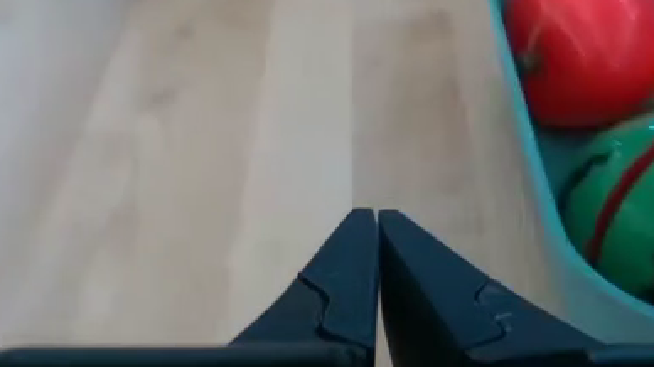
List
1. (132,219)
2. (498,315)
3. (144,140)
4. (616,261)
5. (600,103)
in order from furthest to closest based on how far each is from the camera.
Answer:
(144,140) → (132,219) → (600,103) → (616,261) → (498,315)

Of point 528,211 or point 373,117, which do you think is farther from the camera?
point 373,117

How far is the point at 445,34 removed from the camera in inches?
10.18

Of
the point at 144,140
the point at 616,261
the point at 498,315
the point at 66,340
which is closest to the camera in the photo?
the point at 498,315

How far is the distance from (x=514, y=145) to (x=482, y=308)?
158 millimetres

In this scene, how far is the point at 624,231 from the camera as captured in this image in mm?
130

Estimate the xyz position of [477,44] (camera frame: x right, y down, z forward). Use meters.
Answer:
(0.070, -0.065, 0.250)

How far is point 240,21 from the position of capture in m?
0.30

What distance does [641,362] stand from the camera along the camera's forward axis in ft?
0.12

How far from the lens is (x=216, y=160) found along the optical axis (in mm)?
244

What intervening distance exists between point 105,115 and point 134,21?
79mm

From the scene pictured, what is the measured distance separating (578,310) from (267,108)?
16.6cm

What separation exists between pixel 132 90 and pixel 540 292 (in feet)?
0.72

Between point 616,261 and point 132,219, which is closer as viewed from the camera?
point 616,261

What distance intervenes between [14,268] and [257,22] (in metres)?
0.17

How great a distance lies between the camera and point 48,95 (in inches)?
11.78

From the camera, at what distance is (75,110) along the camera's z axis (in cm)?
28.7

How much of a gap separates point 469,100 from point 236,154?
104 mm

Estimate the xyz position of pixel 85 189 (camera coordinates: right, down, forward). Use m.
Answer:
(-0.111, 0.002, 0.251)

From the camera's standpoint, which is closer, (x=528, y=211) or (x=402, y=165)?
(x=528, y=211)

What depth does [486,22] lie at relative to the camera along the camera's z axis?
0.26 meters

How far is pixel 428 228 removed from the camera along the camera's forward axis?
201 mm

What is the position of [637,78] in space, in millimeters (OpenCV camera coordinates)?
(100, -34, 172)
